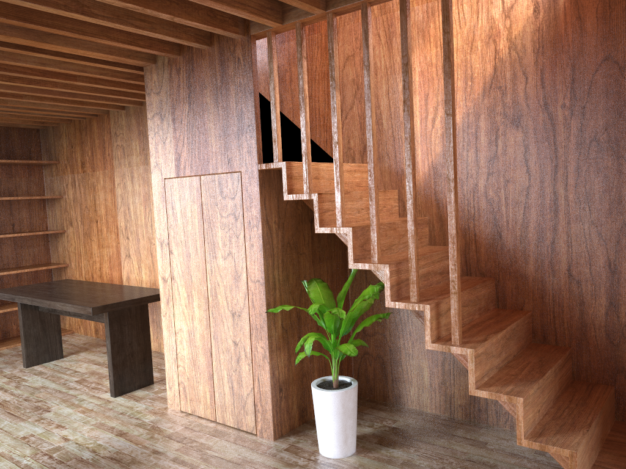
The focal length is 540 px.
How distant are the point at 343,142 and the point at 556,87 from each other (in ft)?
4.48

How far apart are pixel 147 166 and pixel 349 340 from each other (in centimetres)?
299

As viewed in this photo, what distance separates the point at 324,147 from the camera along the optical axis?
3.75 m

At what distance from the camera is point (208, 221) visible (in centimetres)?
330

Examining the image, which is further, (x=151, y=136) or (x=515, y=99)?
(x=151, y=136)

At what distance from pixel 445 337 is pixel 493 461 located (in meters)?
0.77

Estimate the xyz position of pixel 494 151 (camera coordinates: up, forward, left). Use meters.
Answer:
(0.48, 3.04, -0.97)

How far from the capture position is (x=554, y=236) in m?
2.88

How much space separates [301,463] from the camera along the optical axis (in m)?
2.86

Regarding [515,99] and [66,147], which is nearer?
[515,99]

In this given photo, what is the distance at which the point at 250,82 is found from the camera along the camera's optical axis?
9.80ft

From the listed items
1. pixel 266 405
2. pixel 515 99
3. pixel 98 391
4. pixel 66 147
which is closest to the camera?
pixel 515 99

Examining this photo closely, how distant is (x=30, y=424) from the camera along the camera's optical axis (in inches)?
139

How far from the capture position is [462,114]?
3.13m

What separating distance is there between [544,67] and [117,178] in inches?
159

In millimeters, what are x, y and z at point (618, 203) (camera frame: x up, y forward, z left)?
(168, 2686, -1472)

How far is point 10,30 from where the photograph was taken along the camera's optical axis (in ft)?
9.13

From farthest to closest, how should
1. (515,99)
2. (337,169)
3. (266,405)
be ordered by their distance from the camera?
(266,405), (515,99), (337,169)

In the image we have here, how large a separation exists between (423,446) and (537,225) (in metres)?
1.35

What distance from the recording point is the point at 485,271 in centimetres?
313

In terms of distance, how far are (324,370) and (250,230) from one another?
108 centimetres

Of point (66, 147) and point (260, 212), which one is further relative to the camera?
point (66, 147)

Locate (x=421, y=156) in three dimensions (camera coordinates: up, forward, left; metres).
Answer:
(0.50, 3.31, -0.61)
